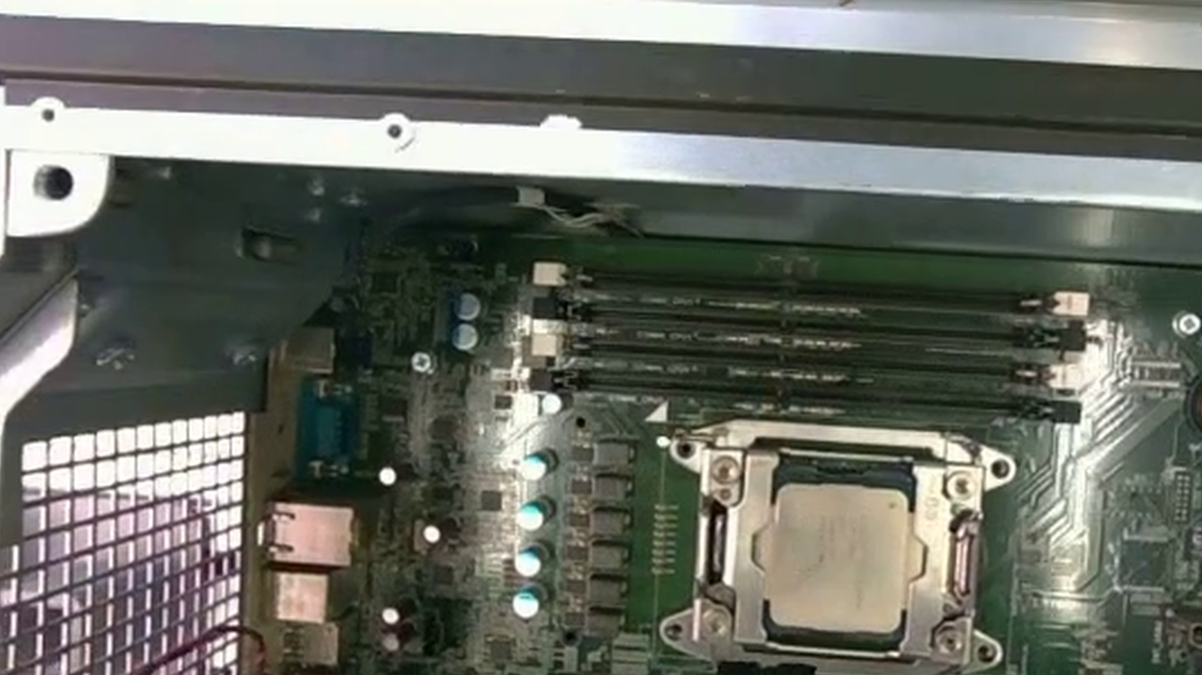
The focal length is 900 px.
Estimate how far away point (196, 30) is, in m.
0.122
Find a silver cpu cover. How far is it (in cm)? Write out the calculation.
Pixel: (836, 527)
Edges: (699, 542), (978, 559)
Size in pixels = √((978 − 699)² + (559 − 542)²) = 280 px
Actual size ≈ 8.2 cm
Distance = focal length × actual size ÷ size in pixels = 900 × 8.2 ÷ 280 = 26.4 cm
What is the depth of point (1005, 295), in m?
0.262
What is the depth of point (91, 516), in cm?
18.3
